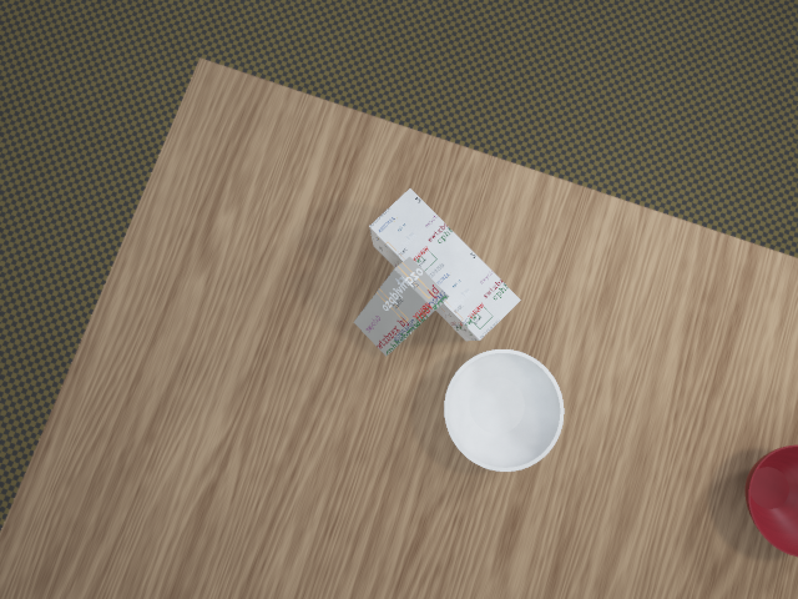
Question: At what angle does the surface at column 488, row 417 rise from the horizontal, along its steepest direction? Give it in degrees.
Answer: 0

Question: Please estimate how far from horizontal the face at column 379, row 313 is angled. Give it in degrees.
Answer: 56

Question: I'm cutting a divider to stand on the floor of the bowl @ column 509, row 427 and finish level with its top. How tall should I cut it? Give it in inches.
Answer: 1.2

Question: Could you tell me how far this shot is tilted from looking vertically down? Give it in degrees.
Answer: 6

